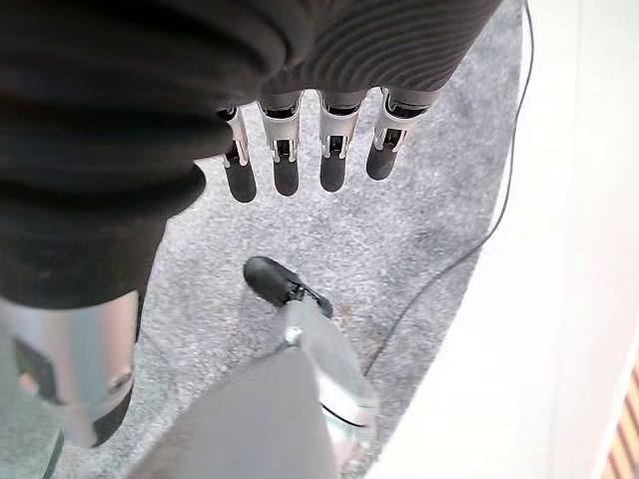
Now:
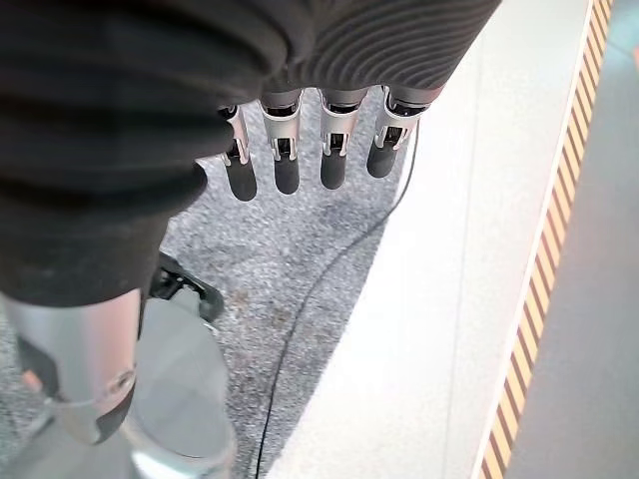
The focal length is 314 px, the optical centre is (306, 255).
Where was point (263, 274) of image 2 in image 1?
[363, 291]
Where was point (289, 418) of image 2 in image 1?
[386, 426]
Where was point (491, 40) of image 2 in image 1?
[588, 74]
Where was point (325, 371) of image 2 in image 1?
[420, 387]
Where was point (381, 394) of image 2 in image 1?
[477, 418]
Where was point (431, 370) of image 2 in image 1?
[532, 401]
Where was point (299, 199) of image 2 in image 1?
[395, 226]
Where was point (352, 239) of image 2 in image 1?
[446, 265]
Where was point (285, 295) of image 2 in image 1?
[382, 312]
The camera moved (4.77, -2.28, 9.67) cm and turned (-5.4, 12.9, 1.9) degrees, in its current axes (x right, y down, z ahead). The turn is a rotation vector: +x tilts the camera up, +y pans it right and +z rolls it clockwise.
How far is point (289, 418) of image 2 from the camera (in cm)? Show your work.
Same point in image 1: (386, 426)
Lens distortion: small
With the camera's turn undone = (386, 426) rotated by (5.4, -12.9, -1.9) degrees = (316, 383)
Shift in y = 383 - 418 = -35 px
Pixels from centre = 383 - 255 = 128 px
Depth = (focal length * move down - pixels from centre * move ahead) / shift = (314 * (-2.28) - 128 * 9.67) / (-35) = (-715.92 - 1237.76) / (-35) = -1953.68 / (-35) = 55.8 cm
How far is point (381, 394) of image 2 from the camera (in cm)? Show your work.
Same point in image 1: (477, 418)
Lens distortion: small
With the camera's turn undone = (477, 418) rotated by (5.4, -12.9, -1.9) degrees = (393, 366)
Shift in y = 366 - 394 = -28 px
Pixels from centre = 366 - 255 = 111 px
Depth = (focal length * move down - pixels from centre * move ahead) / shift = (314 * (-2.28) - 111 * 9.67) / (-28) = (-715.92 - 1073.37) / (-28) = -1789.29 / (-28) = 63.9 cm
